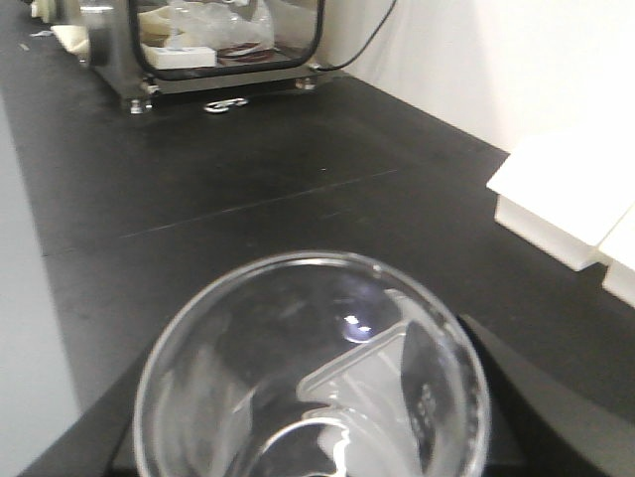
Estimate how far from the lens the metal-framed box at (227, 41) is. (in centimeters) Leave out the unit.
111.4
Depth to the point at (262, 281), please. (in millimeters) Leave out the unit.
114
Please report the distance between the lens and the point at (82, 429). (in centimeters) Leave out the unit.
8.1
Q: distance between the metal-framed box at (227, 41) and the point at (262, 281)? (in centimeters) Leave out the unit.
110.5
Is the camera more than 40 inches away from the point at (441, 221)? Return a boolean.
false
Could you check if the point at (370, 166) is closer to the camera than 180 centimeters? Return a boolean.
true
